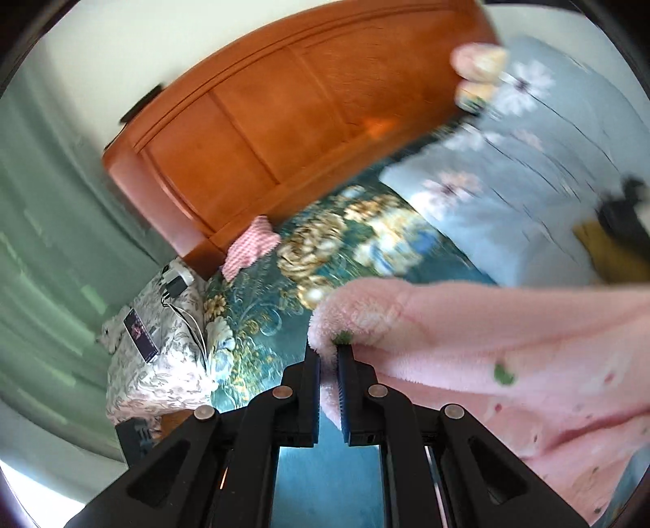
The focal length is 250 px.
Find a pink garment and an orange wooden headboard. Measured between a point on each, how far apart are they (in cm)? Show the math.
Pink garment: pixel (258, 241), depth ≈ 75.8 cm
Orange wooden headboard: pixel (283, 114), depth ≈ 62.2 cm
Offset across the image ≈ 37.8 cm
Depth offset = 75.8 - 62.2 = 13.6 cm
Distance = sqrt(offset across the image^2 + depth offset^2) = sqrt(37.8^2 + 13.6^2) = 40.2 cm
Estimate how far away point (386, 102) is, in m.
0.675
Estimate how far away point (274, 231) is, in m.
0.823
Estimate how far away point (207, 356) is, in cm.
59.2
